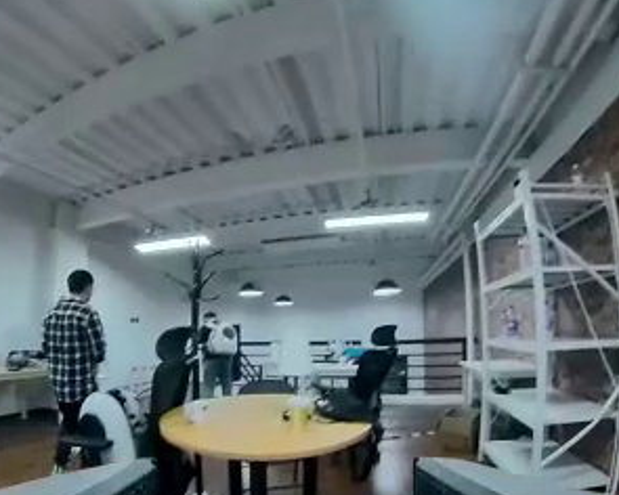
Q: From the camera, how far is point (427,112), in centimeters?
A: 272.9 cm
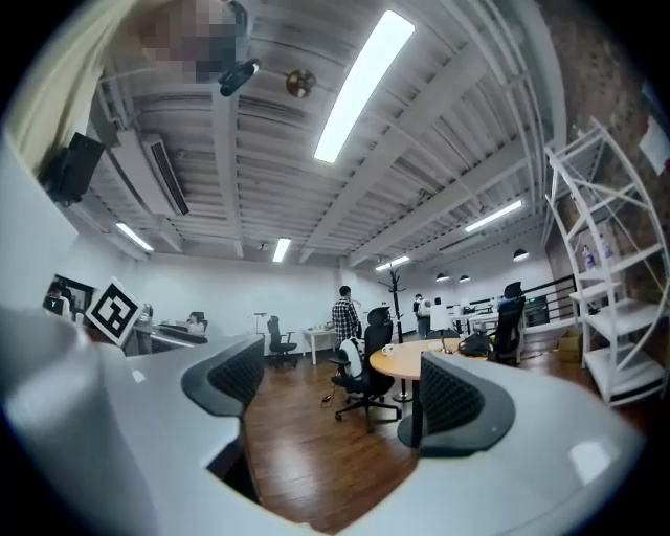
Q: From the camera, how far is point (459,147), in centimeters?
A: 151.5 cm
